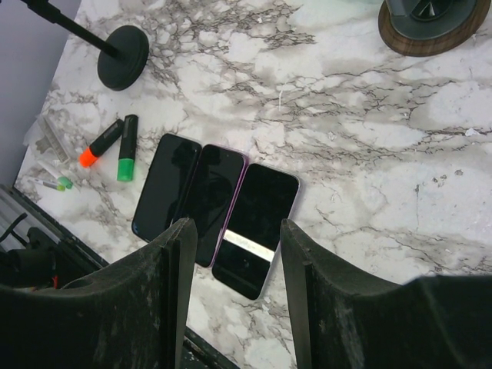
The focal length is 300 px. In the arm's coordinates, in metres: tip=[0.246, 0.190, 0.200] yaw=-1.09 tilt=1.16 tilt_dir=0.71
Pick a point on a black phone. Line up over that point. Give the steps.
Black phone: at (217, 177)
Spot straight below the gripper: (329, 241)
Error right in the picture ~ -0.127 m
Error up in the picture ~ 0.083 m
Picture right, in the arm's axes = (cos(yaw), sin(yaw)) = (cos(-1.09), sin(-1.09)) = (0.462, -0.887)
Picture up, in the arm's axes = (-sin(yaw), cos(yaw)) = (0.887, 0.462)
Move = error right * picture right + error up * picture up = -0.127 * (0.462, -0.887) + 0.083 * (0.887, 0.462) = (0.015, 0.151) m
Goal = tip + move = (0.246, 0.190) + (0.015, 0.151) = (0.261, 0.341) m
Distance to move = sqrt(0.015**2 + 0.151**2) = 0.152 m
Lined up before moving (within 0.02 m)? 0.152 >= 0.02, so no
